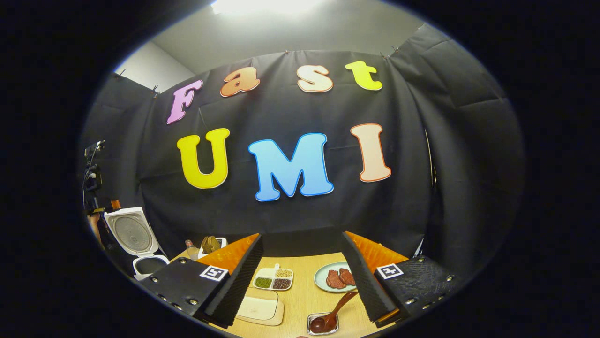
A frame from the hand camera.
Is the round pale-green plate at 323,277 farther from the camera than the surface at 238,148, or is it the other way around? surface at 238,148
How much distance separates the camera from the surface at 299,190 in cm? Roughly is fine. 64
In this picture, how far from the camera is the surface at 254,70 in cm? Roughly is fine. 65
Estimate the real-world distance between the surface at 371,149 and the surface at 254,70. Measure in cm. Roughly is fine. 80
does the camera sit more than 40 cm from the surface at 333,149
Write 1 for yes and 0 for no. 1
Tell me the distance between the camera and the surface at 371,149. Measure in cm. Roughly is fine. 64
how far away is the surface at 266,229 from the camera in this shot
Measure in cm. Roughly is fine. 62
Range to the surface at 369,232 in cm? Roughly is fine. 63
